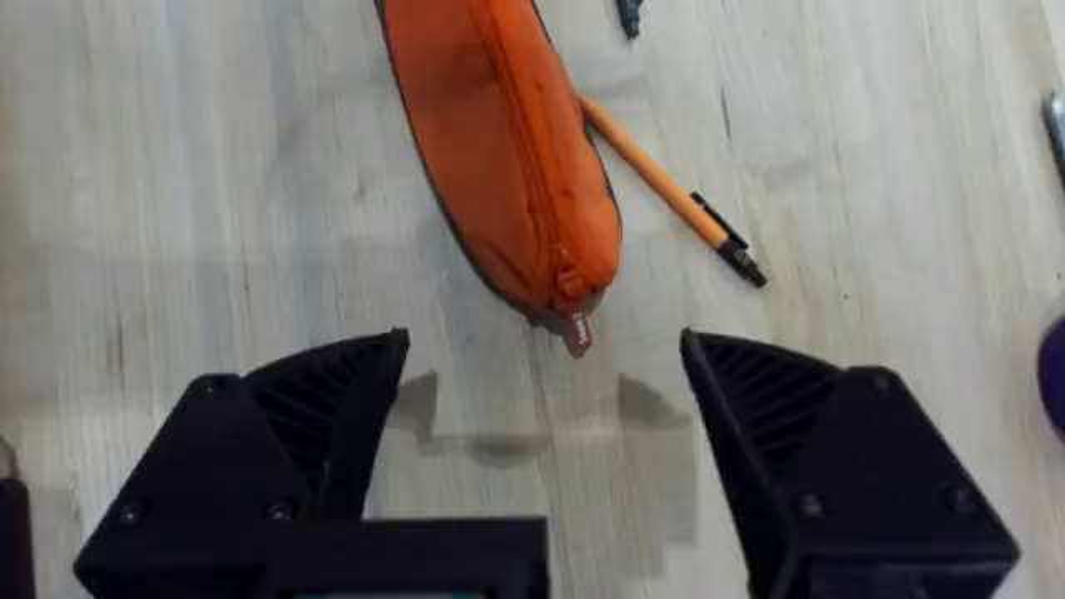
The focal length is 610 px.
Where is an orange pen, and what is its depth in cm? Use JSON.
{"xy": [689, 207], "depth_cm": 33.7}
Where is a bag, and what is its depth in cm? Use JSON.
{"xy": [486, 89], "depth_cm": 25.2}
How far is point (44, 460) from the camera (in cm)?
29.2
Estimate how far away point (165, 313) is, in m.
0.306
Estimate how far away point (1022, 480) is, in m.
0.352
